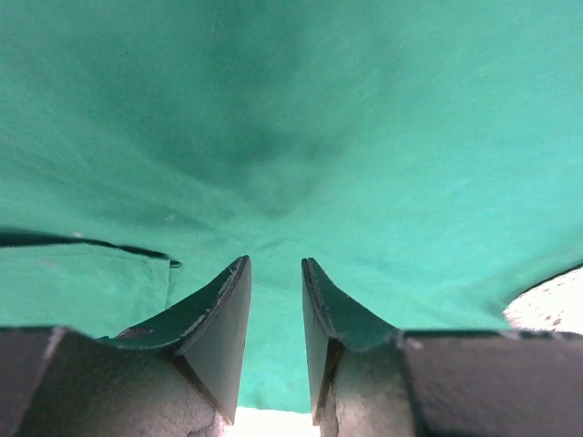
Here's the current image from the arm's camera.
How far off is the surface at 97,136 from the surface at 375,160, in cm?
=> Roughly 10.9 cm
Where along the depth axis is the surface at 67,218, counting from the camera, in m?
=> Roughly 0.154 m
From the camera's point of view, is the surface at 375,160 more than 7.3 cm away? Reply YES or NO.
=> YES
